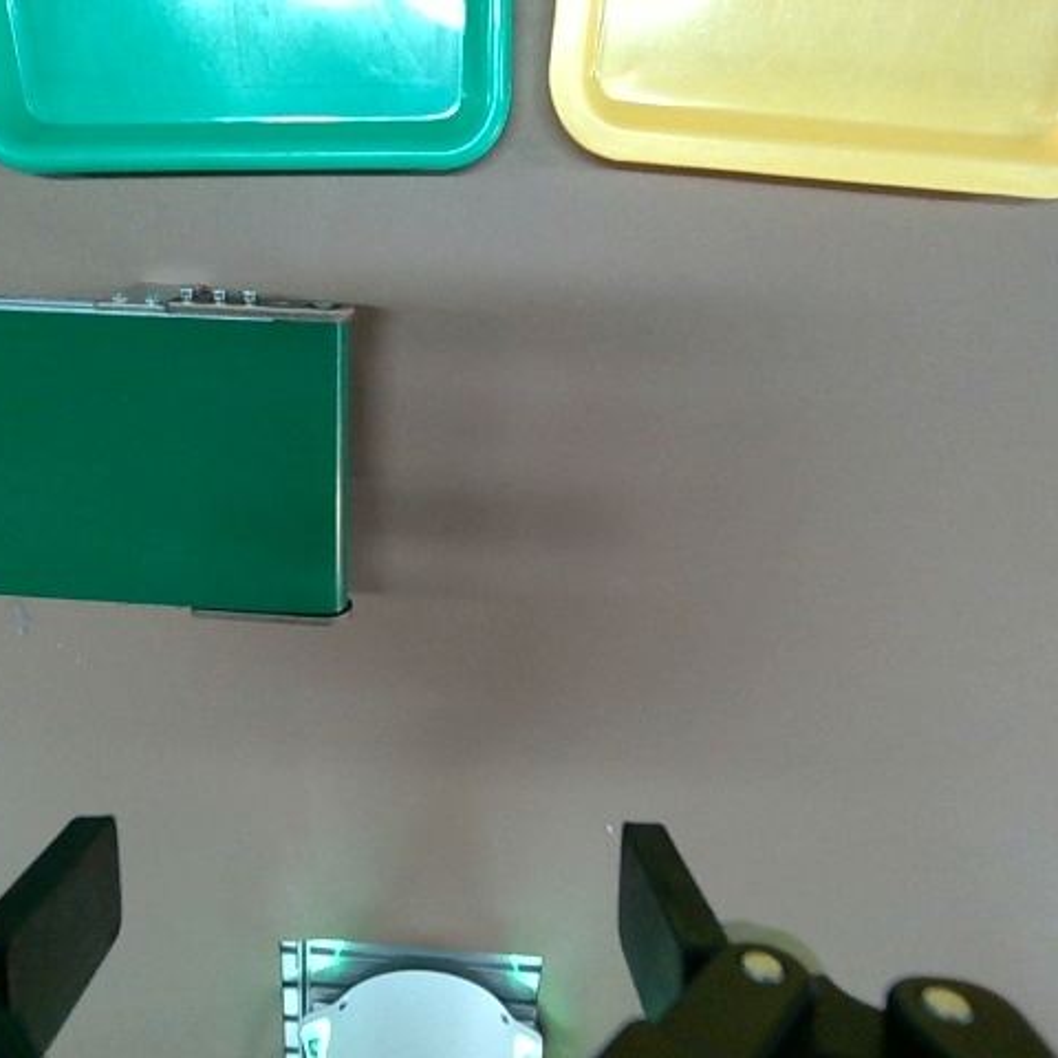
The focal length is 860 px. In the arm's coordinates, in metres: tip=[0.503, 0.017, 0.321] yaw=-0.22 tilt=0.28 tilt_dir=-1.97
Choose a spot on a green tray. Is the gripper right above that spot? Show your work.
Green tray: at (71, 87)
Where the gripper would land: (437, 412)
Gap right in the image ≈ -0.174 m
Gap up in the image ≈ 0.160 m
Image right, in the arm's axes = (cos(yaw), sin(yaw)) = (cos(-0.22), sin(-0.22)) = (0.976, -0.218)
Image up, in the arm's axes = (-sin(yaw), cos(yaw)) = (0.218, 0.976)
Move = gap right * image right + gap up * image up = -0.174 * (0.976, -0.218) + 0.160 * (0.218, 0.976) = (-0.135, 0.194) m
Target = tip + move = (0.503, 0.017) + (-0.135, 0.194) = (0.368, 0.211) m
Length of the move = sqrt((-0.135)^2 + 0.194^2) = 0.236 m
Lined up (within 0.02 m)? 0.236 >= 0.02, so no
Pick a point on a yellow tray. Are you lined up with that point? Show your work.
Yellow tray: at (979, 98)
Where the gripper would land: (437, 412)
Gap right in the image ≈ 0.249 m
Gap up in the image ≈ 0.151 m
Image right, in the arm's axes = (cos(yaw), sin(yaw)) = (cos(-0.22), sin(-0.22)) = (0.976, -0.218)
Image up, in the arm's axes = (-sin(yaw), cos(yaw)) = (0.218, 0.976)
Move = gap right * image right + gap up * image up = 0.249 * (0.976, -0.218) + 0.151 * (0.218, 0.976) = (0.276, 0.093) m
Target = tip + move = (0.503, 0.017) + (0.276, 0.093) = (0.779, 0.110) m
Length of the move = sqrt(0.276^2 + 0.093^2) = 0.291 m
Lined up (within 0.02 m)? 0.291 >= 0.02, so no
